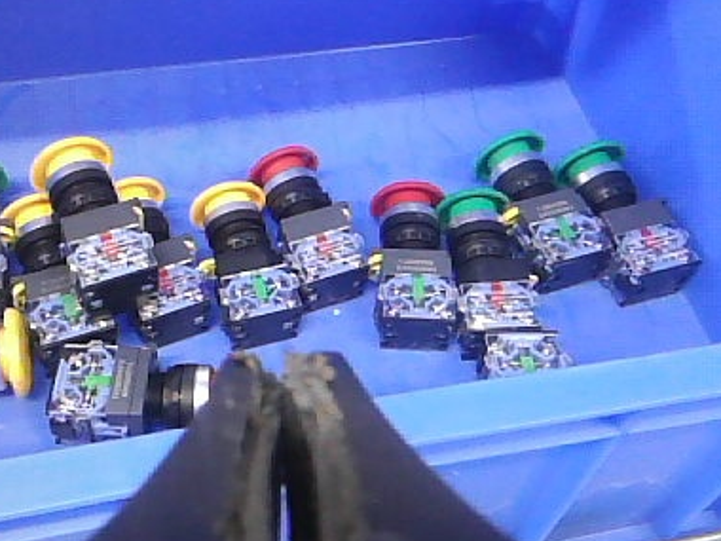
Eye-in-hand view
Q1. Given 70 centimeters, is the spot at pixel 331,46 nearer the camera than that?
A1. yep

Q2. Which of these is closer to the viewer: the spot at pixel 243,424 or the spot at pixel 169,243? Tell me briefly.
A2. Looks like the spot at pixel 243,424.

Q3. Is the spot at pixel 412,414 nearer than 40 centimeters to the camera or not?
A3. yep

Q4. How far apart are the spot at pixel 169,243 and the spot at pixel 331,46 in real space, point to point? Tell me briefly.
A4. About 18.4 centimeters.

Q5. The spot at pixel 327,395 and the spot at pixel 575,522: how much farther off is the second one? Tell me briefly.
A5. Estimated 26.2 centimeters.

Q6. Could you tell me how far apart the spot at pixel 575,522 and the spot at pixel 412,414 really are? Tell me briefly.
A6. About 14.4 centimeters.

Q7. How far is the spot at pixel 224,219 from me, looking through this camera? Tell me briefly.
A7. The camera is 43.8 centimeters from the spot at pixel 224,219.

